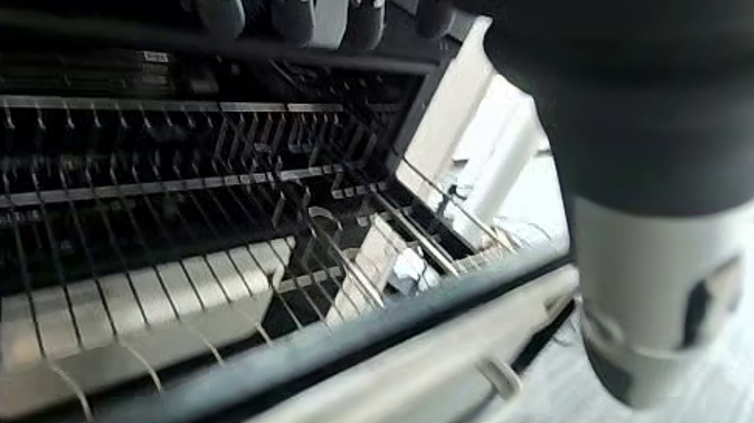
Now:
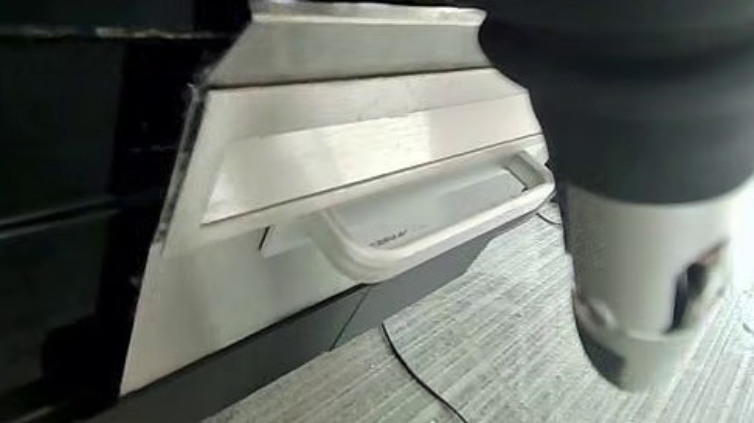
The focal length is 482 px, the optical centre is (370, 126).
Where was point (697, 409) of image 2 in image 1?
out of view
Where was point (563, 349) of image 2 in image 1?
out of view
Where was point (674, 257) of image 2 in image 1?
on the gripper
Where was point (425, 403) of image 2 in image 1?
out of view
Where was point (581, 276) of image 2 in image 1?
on the gripper
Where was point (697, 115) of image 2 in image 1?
on the gripper
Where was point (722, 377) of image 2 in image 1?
out of view
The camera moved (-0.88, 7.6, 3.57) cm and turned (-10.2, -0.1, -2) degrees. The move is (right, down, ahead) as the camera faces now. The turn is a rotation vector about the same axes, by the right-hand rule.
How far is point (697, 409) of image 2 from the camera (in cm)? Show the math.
Same point in image 1: out of view, so can't triangulate
Depth by eye ≈ 90.3 cm
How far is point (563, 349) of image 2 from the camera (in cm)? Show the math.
Same point in image 1: out of view, so can't triangulate
Depth by eye ≈ 90.9 cm
